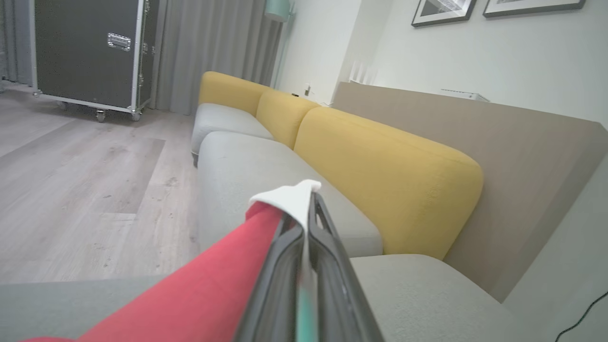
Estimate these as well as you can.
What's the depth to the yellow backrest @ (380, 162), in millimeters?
940 mm.

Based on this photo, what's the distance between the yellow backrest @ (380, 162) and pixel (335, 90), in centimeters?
Approximately 114.9 cm.

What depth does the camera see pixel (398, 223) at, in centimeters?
Pixel (398, 223) sits about 83.0 cm away.

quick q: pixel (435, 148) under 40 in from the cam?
Yes.

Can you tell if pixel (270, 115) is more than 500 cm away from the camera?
No.

